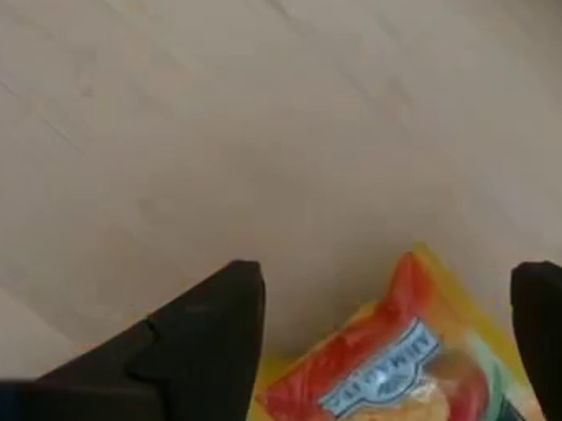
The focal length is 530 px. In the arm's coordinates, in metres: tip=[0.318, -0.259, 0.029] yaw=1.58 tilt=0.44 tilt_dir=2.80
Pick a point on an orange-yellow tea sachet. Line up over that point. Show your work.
Orange-yellow tea sachet: pixel (393, 375)
Spot straight below the gripper: (359, 259)
Gap right in the image: about 0.006 m
Gap up in the image: about -0.026 m
Image right, in the arm's axes = (cos(yaw), sin(yaw)) = (cos(1.58), sin(1.58)) = (-0.009, 1.000)
Image up, in the arm's axes = (-sin(yaw), cos(yaw)) = (-1.000, -0.009)
Move = gap right * image right + gap up * image up = 0.006 * (-0.009, 1.000) + (-0.026) * (-1.000, -0.009) = (0.026, 0.006) m
Target = tip + move = (0.318, -0.259) + (0.026, 0.006) = (0.344, -0.253) m
Distance to move = sqrt(0.026^2 + 0.006^2) = 0.027 m
Lined up already (within 0.02 m)? 0.027 >= 0.02, so no
